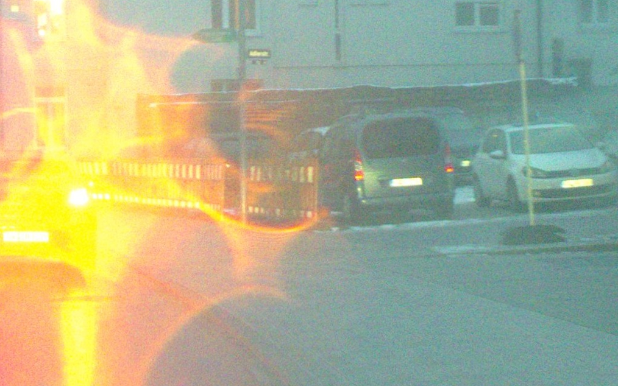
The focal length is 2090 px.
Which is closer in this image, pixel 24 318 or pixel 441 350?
pixel 441 350

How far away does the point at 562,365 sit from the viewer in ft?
43.4

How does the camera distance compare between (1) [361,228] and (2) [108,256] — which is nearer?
(2) [108,256]

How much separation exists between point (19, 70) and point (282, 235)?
32.8m

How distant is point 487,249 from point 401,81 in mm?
32078

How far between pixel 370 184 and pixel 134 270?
10844mm

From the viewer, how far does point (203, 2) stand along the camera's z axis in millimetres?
55543

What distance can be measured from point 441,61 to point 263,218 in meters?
23.3

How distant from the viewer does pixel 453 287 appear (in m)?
20.0

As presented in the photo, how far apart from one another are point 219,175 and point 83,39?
17354 mm

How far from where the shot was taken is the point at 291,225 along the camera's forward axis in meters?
33.8

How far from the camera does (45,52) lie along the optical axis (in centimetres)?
5519

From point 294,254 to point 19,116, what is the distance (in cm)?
3299

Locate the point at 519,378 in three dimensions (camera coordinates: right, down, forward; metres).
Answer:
(1.30, 1.14, 12.96)

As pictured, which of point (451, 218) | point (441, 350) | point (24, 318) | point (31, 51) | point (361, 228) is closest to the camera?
point (441, 350)

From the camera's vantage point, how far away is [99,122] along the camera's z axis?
182ft

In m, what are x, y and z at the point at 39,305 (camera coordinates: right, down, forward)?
(-3.00, 1.25, 23.22)

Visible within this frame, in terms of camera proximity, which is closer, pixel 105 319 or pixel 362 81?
pixel 105 319

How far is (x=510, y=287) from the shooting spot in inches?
769

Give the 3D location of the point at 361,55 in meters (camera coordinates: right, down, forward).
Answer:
(1.43, -3.71, 56.82)

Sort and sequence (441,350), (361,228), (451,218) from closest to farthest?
(441,350) < (361,228) < (451,218)

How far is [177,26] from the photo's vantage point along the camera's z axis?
55.4 m

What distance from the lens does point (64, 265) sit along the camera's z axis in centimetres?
2321
